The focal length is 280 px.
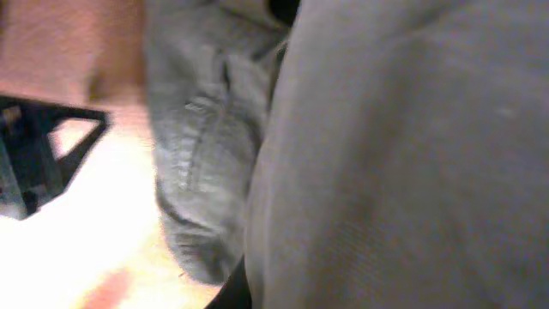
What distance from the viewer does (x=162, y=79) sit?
0.809ft

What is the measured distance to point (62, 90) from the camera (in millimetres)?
265

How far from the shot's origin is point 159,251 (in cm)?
31.0

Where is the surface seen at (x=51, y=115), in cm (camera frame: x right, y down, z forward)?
(-13.8, -2.4, 17.1)

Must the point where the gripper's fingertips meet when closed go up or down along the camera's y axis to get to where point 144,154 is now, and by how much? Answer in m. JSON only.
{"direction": "up", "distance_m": 0.034}

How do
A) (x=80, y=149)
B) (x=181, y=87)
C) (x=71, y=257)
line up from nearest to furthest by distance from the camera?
(x=80, y=149)
(x=181, y=87)
(x=71, y=257)

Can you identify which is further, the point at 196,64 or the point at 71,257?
the point at 71,257

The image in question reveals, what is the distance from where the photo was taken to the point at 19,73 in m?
0.264

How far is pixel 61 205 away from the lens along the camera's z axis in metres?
0.304

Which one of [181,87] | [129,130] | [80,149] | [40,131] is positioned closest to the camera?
[40,131]

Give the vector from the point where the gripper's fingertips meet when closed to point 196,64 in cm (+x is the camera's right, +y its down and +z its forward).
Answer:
(-6.4, -11.0, 14.0)

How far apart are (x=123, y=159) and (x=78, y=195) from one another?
73 mm

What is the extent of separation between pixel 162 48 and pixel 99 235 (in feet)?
0.726

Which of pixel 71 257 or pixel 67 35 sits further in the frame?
pixel 71 257

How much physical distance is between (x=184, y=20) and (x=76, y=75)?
4.80 inches

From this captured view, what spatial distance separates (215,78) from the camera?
9.30 inches

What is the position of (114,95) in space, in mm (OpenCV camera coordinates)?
(-149, -55, 262)

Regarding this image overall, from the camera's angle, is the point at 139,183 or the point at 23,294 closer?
the point at 139,183

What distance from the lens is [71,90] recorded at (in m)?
0.265

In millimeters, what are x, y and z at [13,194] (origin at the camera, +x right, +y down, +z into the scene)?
(-150, 24, 160)

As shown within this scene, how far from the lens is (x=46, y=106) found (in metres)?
0.171

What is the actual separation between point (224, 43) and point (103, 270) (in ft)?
0.971

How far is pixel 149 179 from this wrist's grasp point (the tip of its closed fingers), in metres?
0.228

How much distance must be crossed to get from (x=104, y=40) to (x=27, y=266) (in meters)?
0.291

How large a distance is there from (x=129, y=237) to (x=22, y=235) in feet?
0.431

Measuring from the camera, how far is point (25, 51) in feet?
0.846
